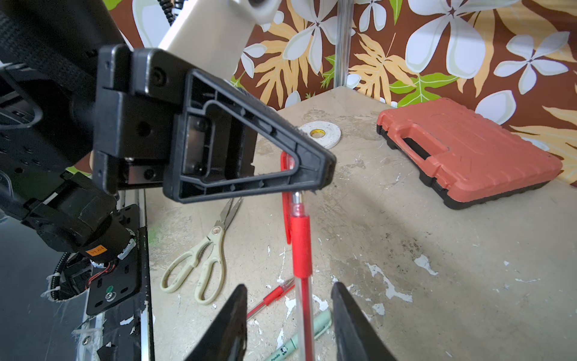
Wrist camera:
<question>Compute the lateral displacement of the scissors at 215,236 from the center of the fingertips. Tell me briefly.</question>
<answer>I'd say 5.0 inches to the left.</answer>
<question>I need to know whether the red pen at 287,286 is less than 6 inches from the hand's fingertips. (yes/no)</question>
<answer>No</answer>
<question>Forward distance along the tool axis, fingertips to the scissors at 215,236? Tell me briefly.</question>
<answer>Approx. 8.7 inches.</answer>
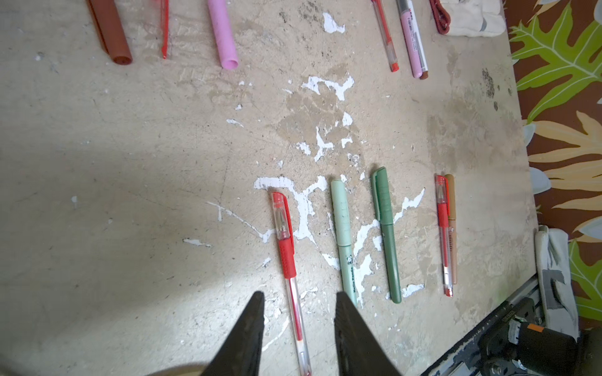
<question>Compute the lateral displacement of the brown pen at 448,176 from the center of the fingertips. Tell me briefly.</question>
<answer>I'd say 8.2 inches to the right.</answer>
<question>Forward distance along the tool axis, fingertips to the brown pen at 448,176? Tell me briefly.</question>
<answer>Approx. 7.9 inches.</answer>
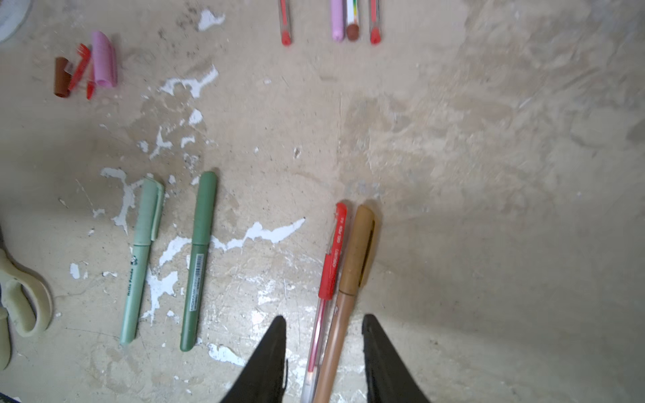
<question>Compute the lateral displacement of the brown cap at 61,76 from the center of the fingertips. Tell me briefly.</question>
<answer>I'd say 11.6 inches to the left.</answer>
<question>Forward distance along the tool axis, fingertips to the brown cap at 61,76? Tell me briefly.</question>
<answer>Approx. 9.2 inches.</answer>
